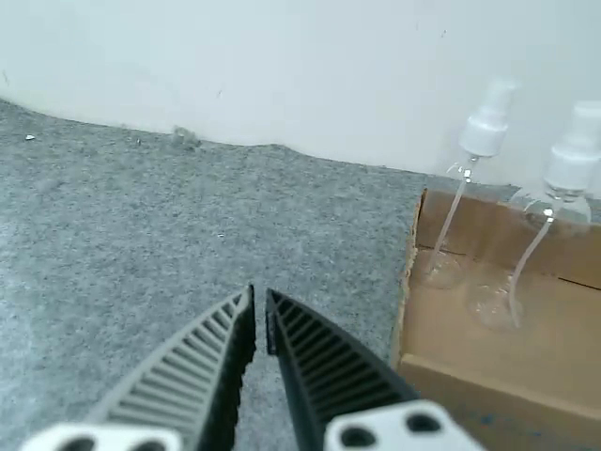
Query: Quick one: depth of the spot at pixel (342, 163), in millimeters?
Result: about 509 mm
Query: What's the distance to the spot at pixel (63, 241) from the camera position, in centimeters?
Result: about 37.6 cm
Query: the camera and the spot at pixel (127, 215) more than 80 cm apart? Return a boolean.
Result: false
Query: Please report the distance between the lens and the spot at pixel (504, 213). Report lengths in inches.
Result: about 14.6 in
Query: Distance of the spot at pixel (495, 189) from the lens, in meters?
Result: about 0.537 m
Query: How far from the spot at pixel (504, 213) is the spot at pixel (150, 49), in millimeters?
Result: about 460 mm
